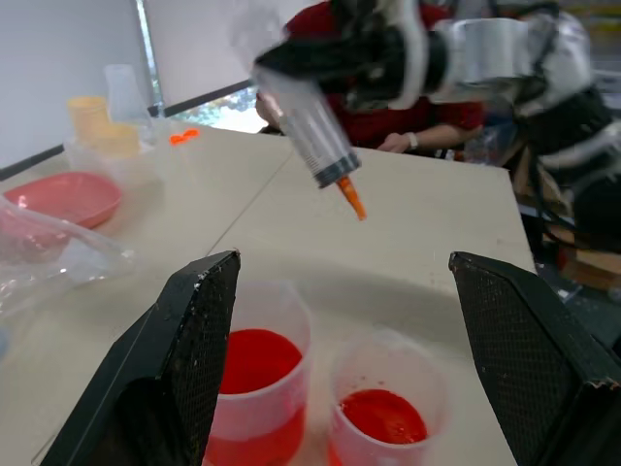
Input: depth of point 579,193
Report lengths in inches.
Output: 11.6
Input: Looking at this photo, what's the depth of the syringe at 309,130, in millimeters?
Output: 242
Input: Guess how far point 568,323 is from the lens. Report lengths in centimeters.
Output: 6.4
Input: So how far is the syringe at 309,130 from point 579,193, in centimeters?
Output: 22.0
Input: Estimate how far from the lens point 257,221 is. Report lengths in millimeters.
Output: 522
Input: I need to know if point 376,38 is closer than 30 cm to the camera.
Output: yes
